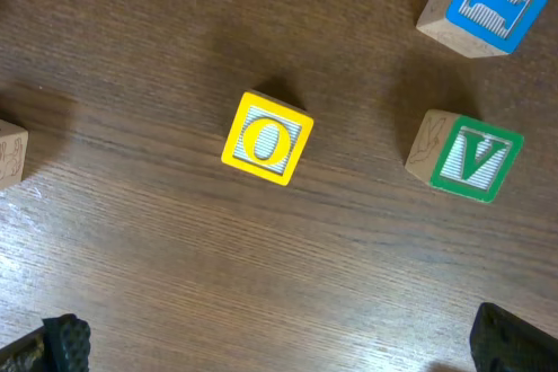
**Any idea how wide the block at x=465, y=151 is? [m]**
0.040 m

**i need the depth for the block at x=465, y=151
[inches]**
5.8 in

